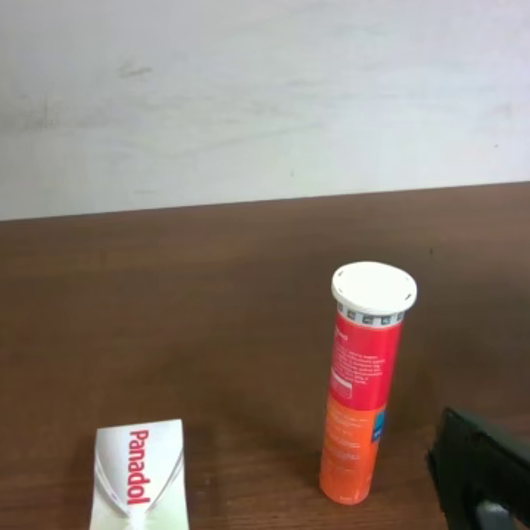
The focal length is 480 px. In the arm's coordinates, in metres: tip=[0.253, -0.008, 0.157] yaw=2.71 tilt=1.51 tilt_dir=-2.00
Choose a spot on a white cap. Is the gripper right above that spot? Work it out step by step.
White cap: pixel (373, 287)
Where the gripper would land: below the image
Error right in the image ≈ 0.069 m
Error up in the image ≈ 0.103 m
Image right, in the arm's axes = (cos(yaw), sin(yaw)) = (cos(2.71), sin(2.71)) = (-0.908, 0.418)
Image up, in the arm's axes = (-sin(yaw), cos(yaw)) = (-0.418, -0.908)
Move = error right × image right + error up × image up = 0.069 × (-0.908, 0.418) + 0.103 × (-0.418, -0.908) = (-0.106, -0.065) m
Target = tip + move = (0.253, -0.008) + (-0.106, -0.065) = (0.147, -0.073) m
Distance to move = √((-0.106)² + (-0.065)²) = 0.124 m
Lined up (within 0.02 m)? 0.124 ≥ 0.02, so no
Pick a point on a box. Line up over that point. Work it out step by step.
Box: pixel (137, 449)
Where the gripper would land: below the image
Error right in the image ≈ -0.044 m
Error up in the image ≈ 0.111 m
Image right, in the arm's axes = (cos(yaw), sin(yaw)) = (cos(2.71), sin(2.71)) = (-0.908, 0.418)
Image up, in the arm's axes = (-sin(yaw), cos(yaw)) = (-0.418, -0.908)
Move = error right × image right + error up × image up = -0.044 × (-0.908, 0.418) + 0.111 × (-0.418, -0.908) = (-0.006, -0.119) m
Target = tip + move = (0.253, -0.008) + (-0.006, -0.119) = (0.247, -0.127) m
Distance to move = √((-0.006)² + (-0.119)²) = 0.119 m
Lined up already (within 0.02 m)? 0.119 ≥ 0.02, so no
